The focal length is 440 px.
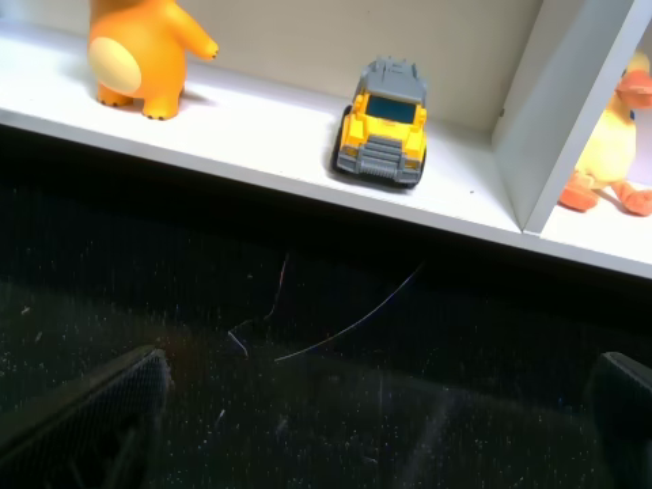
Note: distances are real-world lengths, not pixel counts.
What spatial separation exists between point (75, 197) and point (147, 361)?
0.36 meters

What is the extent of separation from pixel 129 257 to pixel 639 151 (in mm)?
464

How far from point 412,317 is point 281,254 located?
122 mm

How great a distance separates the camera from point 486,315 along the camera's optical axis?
35.6cm

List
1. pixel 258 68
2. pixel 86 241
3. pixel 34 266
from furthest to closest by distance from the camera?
1. pixel 258 68
2. pixel 86 241
3. pixel 34 266

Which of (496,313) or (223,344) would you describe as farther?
(496,313)

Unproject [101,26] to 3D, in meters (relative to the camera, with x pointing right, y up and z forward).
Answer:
(-0.152, 0.148, 0.306)

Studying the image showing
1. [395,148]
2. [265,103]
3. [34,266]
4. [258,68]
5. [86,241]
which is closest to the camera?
[395,148]

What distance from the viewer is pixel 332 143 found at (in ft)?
1.17

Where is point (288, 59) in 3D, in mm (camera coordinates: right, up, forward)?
(-37, 188, 449)

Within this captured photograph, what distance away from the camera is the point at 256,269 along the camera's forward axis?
1.178ft

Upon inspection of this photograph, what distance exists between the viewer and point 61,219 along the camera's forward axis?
374 mm

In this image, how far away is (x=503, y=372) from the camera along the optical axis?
0.31 meters

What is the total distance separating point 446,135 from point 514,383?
0.24 metres

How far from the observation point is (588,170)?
1.090 feet

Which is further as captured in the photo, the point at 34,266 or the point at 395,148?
the point at 34,266

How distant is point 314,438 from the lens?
0.25 metres

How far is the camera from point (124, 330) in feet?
0.95

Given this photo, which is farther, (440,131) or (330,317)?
(440,131)

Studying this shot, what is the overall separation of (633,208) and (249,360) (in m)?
0.32

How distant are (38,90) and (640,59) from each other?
459 millimetres

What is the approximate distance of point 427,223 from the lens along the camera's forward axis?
30.5 centimetres

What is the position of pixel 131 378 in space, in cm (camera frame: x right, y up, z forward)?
(-3.8, -2.6, 8.8)
